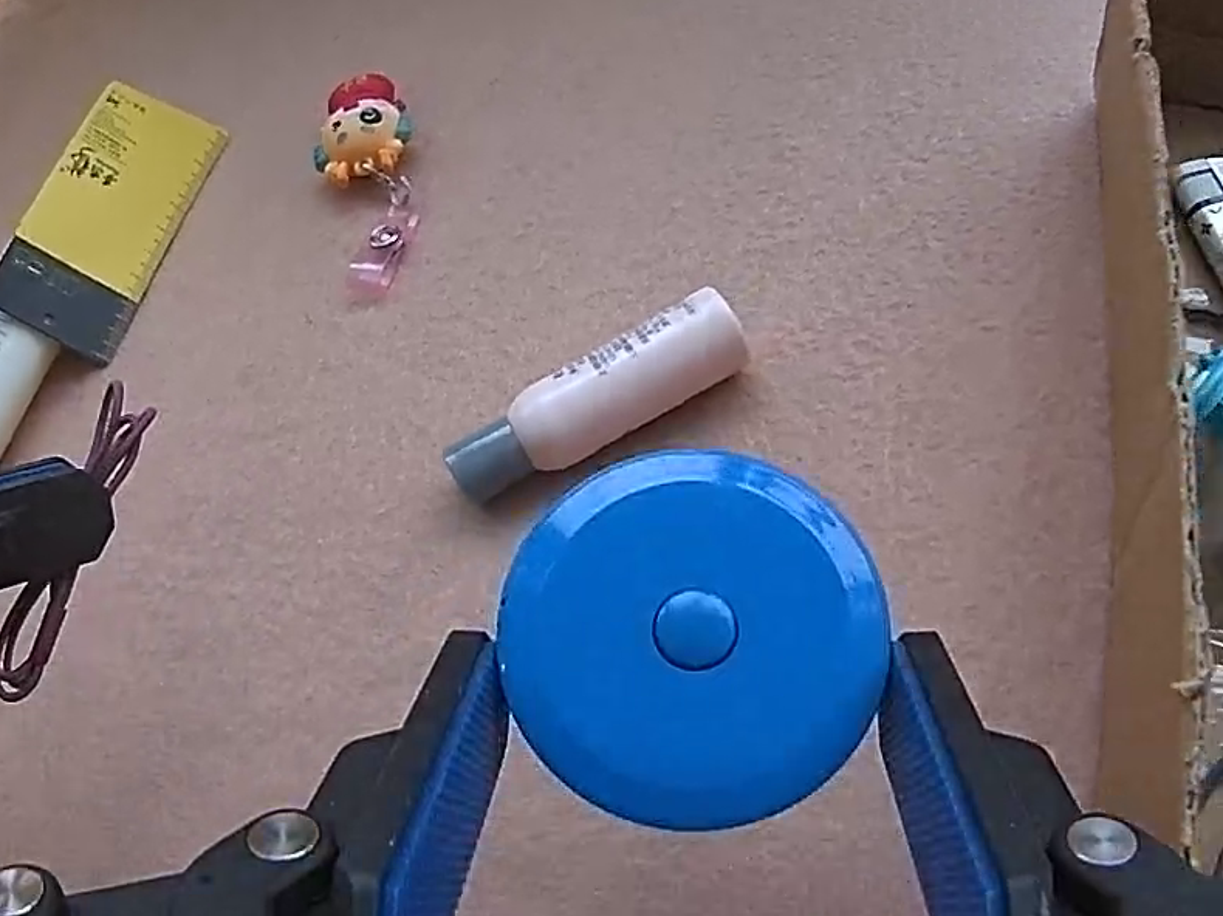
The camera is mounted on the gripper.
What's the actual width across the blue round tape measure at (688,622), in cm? 4.1 cm
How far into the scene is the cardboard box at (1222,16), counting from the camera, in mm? 212 mm
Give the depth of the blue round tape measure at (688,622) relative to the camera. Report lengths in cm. 9.5 cm
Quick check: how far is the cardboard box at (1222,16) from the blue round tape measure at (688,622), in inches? 8.8 in
